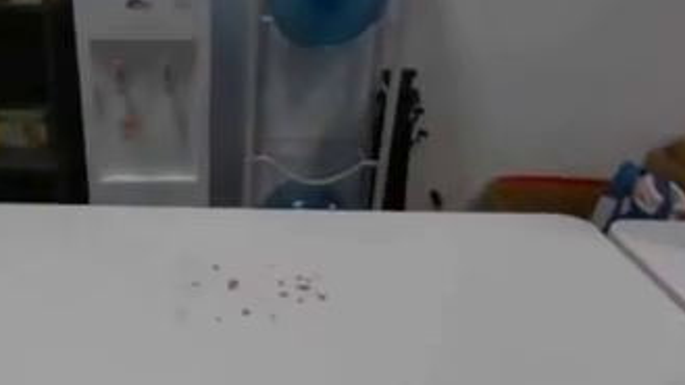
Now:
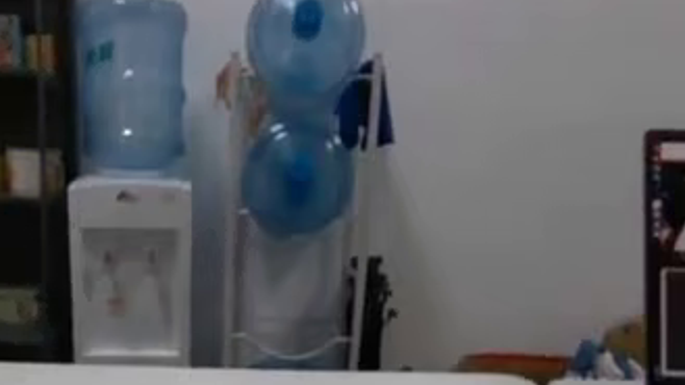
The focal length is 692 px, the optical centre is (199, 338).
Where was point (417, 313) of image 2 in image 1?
[448, 131]
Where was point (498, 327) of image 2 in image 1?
[534, 148]
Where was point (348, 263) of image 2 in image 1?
[379, 76]
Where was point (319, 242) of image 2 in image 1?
[349, 53]
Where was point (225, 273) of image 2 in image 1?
[245, 90]
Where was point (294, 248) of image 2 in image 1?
[321, 60]
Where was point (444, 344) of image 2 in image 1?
[476, 165]
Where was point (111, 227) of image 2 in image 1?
[122, 39]
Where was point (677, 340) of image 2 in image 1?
out of view
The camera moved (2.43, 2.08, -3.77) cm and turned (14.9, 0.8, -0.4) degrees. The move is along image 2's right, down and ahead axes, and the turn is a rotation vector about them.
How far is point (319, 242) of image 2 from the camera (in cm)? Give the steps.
In image 1: (349, 53)
Lens distortion: small
Without the rotation = (349, 53) rotated by (-14.9, -0.8, 0.4) degrees = (330, 249)
Disparity in x = 330 - 319 = 11 px
Pixels from centre = 330 - 199 = 131 px
Depth = (focal length * move right - pixels from centre * move ahead) / disparity = (692 * 2.43 - 131 * (-3.77)) / 11 = (1681.56 - (-493.87)) / 11 = 2175.43 / 11 = 197.8 cm
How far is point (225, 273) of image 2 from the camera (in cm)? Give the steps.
In image 1: (245, 90)
Lens distortion: small
Without the rotation = (245, 90) rotated by (-14.9, -0.8, 0.4) degrees = (234, 280)
Disparity in x = 234 - 225 = 9 px, too small to triangulate
Depth by eye ≈ 194.1 cm
